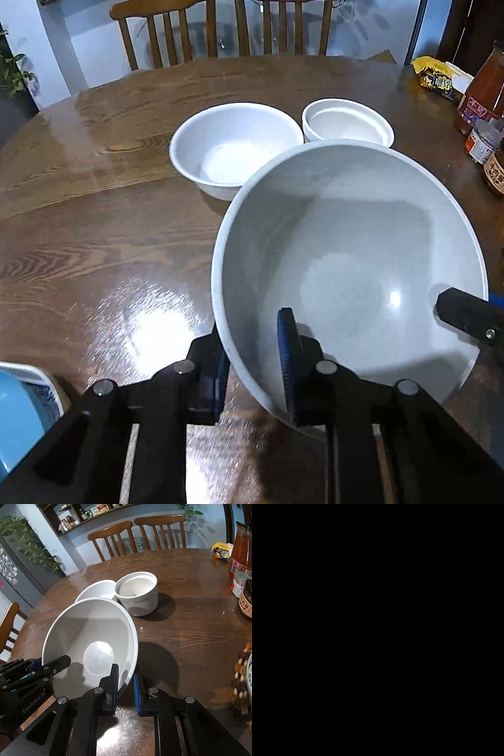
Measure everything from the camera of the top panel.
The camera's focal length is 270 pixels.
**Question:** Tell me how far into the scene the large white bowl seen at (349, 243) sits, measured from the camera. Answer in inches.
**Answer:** 6.2 inches

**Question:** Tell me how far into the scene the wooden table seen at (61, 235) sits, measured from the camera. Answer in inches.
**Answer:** 9.3 inches

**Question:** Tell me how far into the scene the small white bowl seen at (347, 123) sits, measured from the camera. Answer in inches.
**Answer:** 9.1 inches

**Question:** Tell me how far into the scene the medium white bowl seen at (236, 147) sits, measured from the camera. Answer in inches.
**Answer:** 10.4 inches

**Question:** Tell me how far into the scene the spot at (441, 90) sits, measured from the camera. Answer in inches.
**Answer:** 13.9 inches

